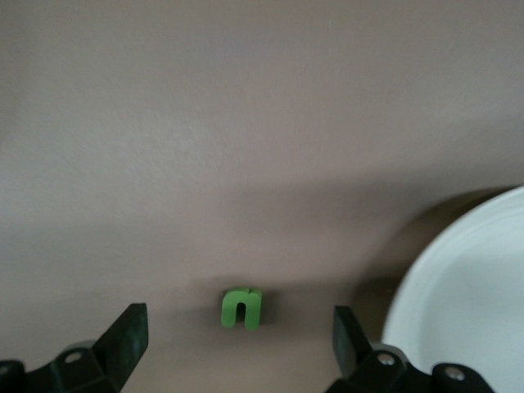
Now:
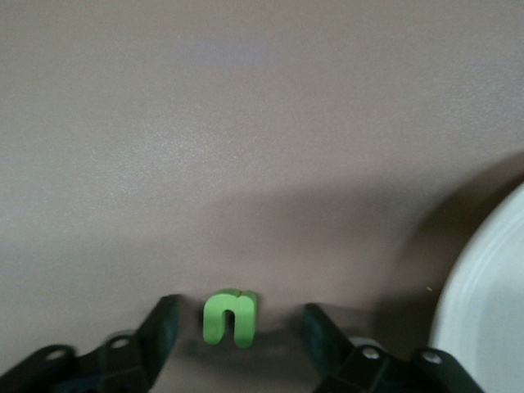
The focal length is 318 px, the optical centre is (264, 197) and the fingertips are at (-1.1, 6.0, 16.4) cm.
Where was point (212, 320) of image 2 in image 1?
[228, 310]
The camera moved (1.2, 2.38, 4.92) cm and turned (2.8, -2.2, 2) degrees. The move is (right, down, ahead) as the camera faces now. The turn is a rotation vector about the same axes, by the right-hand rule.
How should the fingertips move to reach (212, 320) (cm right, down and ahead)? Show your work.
In image 1: (228, 310)
Lens distortion: small
With the camera's turn undone = (228, 310) rotated by (-2.8, 2.2, -2) degrees = (244, 328)
Parallax in x = 244 - 212 = 32 px
Pixels from centre = 244 - 264 = -20 px
Depth = (focal length · move right - pixels from centre · move ahead) / parallax = (318 · 1.2 - (-20) · 4.92) / 32 = (381.6 - (-98.4)) / 32 = 480 / 32 = 15.0 cm
Right of the camera = (x - centre x) · depth / focal length = (212 - 264) · 15.0 / 318 = -2.5 cm
Down from the camera = (y - centre y) · depth / focal length = (320 - 197) · 15.0 / 318 = 5.8 cm
Offset = (right, down, depth) - fingertips = (-2.5, 5.8, 15.0) - (-1.1, 6.0, 16.4) = (-1.4, -0.2, -1.4) cm
Between the fingers? yes
